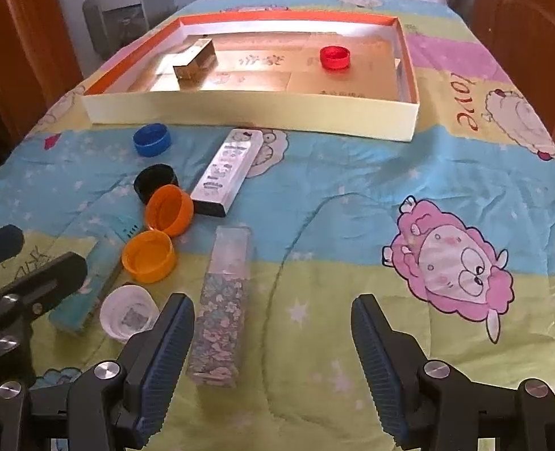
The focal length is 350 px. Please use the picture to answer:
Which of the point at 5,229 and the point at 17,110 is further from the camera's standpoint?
the point at 17,110

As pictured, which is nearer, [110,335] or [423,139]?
[110,335]

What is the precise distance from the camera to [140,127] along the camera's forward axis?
0.292m

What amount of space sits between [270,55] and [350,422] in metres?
0.346

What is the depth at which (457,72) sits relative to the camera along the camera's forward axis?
32.9cm

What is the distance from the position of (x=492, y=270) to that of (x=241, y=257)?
0.462 ft

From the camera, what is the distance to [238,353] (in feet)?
0.475

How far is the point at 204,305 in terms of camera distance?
15.4 cm

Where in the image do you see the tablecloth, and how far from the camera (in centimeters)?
(467, 103), 28.7 centimeters

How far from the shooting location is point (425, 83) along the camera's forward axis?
1.021 feet

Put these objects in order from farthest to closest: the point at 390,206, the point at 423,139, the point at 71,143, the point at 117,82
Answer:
1. the point at 117,82
2. the point at 71,143
3. the point at 423,139
4. the point at 390,206

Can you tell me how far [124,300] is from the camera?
17.2 cm

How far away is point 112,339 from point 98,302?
0.91 inches

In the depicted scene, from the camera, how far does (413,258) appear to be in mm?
183

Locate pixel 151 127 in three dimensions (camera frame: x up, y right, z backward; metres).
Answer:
(0.080, -0.104, -0.269)

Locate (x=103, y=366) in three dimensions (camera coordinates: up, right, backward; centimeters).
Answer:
(-3.6, -4.3, -7.5)

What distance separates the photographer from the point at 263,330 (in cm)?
16.4

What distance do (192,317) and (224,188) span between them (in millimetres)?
112
